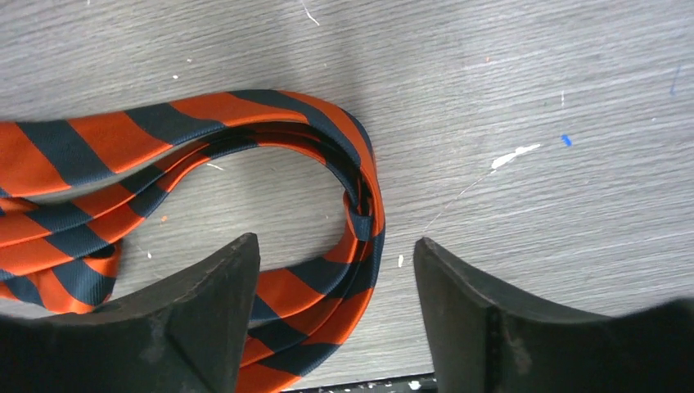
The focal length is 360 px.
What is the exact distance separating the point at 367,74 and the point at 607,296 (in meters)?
0.209

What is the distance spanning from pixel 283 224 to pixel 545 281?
169mm

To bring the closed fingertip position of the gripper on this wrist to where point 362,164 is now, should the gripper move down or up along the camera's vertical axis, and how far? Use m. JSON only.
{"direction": "up", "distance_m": 0.033}

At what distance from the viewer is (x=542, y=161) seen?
19.6 cm

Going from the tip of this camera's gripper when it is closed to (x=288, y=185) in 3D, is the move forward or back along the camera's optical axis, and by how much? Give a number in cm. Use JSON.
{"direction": "forward", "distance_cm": 5.5}

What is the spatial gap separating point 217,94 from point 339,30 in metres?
0.071

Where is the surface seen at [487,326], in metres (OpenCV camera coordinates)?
(0.030, 0.026, 0.074)

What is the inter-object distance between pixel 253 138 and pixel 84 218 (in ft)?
0.358

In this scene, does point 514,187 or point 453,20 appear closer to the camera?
point 453,20

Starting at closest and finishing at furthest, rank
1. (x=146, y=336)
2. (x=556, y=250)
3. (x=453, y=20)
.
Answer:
1. (x=146, y=336)
2. (x=453, y=20)
3. (x=556, y=250)

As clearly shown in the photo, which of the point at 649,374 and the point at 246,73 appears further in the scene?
the point at 246,73

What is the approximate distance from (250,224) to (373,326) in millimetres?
108

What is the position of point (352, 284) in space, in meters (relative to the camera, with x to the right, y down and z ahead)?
(0.005, 0.047, 0.198)

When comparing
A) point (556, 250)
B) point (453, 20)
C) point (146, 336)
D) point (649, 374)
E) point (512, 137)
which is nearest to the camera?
point (649, 374)

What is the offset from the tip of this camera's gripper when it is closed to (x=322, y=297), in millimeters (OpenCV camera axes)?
(-9, 38, 58)

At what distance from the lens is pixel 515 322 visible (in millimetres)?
62

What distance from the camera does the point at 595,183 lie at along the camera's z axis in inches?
7.86

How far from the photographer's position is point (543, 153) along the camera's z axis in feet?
0.637

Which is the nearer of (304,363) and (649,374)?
(649,374)

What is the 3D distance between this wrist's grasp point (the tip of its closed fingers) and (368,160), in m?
0.042

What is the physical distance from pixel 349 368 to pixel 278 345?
68mm

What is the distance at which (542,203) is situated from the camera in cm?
20.5

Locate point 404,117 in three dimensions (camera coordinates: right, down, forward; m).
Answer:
(0.033, -0.045, 0.189)

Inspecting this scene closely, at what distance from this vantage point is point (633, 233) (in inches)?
8.28

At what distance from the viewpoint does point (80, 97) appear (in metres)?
0.189

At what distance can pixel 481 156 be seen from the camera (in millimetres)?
196

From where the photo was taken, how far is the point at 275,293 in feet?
0.709
